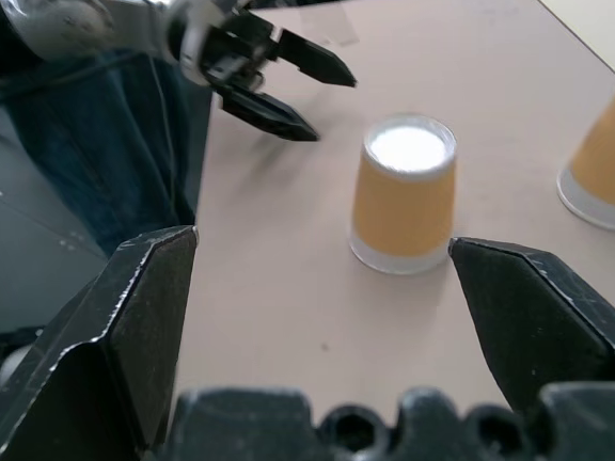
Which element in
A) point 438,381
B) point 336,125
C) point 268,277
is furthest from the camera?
point 336,125

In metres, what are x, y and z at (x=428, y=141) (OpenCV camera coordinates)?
(0.069, -0.051, 0.241)

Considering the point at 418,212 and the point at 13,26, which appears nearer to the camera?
the point at 418,212

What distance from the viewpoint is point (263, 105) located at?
13.56 inches

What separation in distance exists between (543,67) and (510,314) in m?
0.44

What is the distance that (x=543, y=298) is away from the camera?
70mm

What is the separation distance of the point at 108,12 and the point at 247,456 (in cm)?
35.2

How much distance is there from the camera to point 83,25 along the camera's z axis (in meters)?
0.30

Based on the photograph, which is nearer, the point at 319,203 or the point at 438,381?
the point at 438,381

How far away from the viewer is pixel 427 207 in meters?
0.24

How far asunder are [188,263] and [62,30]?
309 millimetres

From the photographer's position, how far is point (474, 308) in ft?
0.31

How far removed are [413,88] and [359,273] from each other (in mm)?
227

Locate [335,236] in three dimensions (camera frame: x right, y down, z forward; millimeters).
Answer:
(21, 4, 312)

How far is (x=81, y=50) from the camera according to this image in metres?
0.33

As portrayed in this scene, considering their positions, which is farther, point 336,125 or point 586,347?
point 336,125

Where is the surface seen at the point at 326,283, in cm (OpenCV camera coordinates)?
(1.3, 3.6, 28.7)

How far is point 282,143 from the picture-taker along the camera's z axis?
37.7 centimetres

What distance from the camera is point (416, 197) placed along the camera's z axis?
9.38 inches

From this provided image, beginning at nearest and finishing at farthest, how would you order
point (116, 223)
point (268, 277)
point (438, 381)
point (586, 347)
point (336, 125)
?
point (586, 347)
point (438, 381)
point (268, 277)
point (336, 125)
point (116, 223)

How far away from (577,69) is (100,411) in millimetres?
506

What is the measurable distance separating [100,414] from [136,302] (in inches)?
0.67

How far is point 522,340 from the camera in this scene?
0.08 metres
